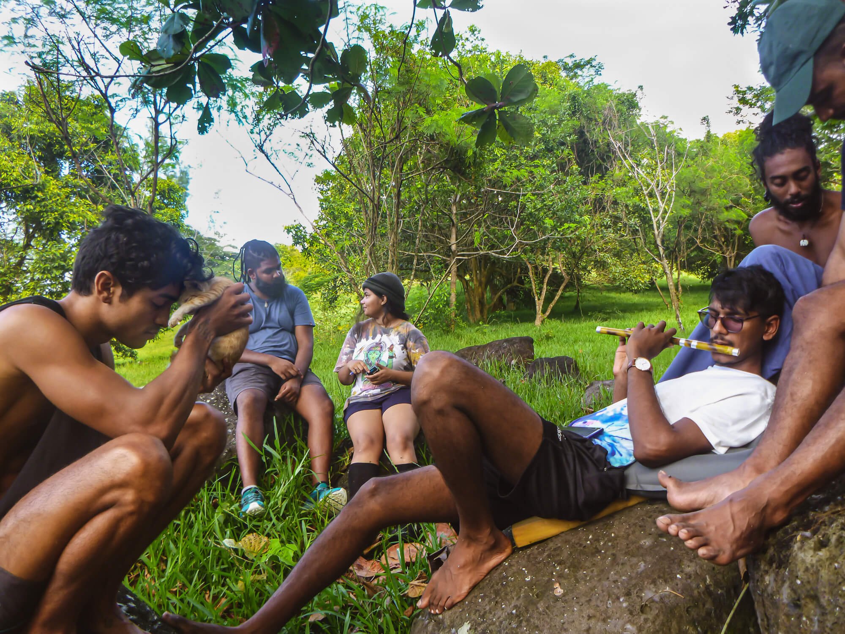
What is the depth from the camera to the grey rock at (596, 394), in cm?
451.2
